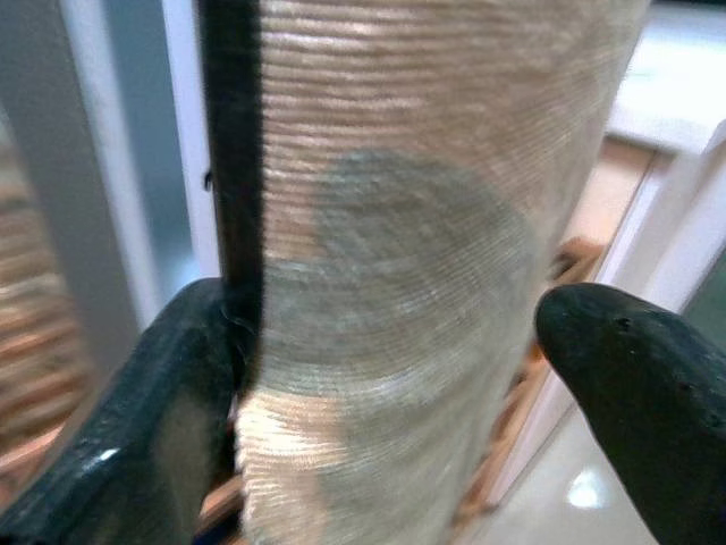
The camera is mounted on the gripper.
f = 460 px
the point at column 408, row 78 camera distance	6.7 centimeters.
distance camera to the point at column 351, row 36	6.3 centimeters.
the point at column 213, row 118 camera range	6.5 centimeters.
nearer of the point at column 412, row 353 and the point at column 634, row 352	The point at column 634, row 352.
depth to the point at column 241, row 461	9.7 centimeters.
the point at column 397, row 394 distance to camera	9.8 centimeters.
